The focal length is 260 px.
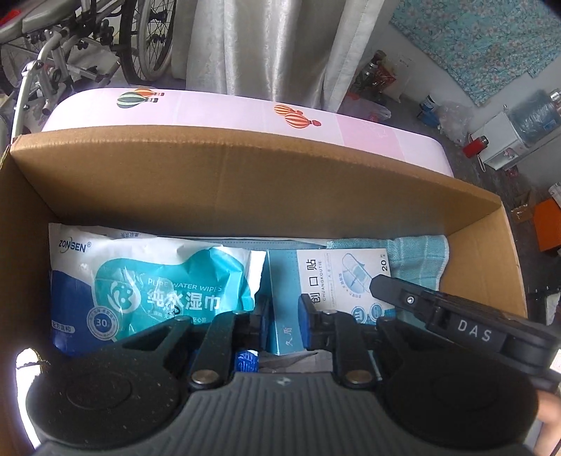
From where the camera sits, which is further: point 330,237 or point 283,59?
point 283,59

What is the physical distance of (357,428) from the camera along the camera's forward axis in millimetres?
44

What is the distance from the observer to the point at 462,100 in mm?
1189

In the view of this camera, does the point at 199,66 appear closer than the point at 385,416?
No

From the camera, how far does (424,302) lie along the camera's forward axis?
150 millimetres

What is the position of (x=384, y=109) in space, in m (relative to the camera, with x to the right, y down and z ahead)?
(0.411, -0.526, 0.891)

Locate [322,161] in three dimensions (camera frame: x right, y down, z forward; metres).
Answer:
(0.020, -0.038, 0.120)

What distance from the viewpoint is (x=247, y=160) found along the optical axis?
115 mm

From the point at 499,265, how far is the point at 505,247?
0.019 meters

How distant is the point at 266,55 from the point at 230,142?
530 mm

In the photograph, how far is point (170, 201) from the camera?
5.58 inches

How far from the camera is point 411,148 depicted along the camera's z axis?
33.6cm

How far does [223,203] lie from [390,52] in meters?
1.377

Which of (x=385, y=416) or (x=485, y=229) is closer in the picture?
(x=385, y=416)

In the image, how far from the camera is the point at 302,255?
0.178 meters

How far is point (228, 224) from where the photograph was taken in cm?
17.6

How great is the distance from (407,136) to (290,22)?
0.323m

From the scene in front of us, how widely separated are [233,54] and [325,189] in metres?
0.521

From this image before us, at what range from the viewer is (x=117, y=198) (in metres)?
0.131

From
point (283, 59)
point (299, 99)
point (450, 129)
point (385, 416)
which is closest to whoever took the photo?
point (385, 416)

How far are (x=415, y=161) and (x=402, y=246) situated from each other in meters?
0.173

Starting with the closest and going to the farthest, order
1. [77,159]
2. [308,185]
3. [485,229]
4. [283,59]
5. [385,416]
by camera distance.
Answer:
[385,416], [77,159], [308,185], [485,229], [283,59]

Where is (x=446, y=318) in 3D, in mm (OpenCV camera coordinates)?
(103, 47, 133)
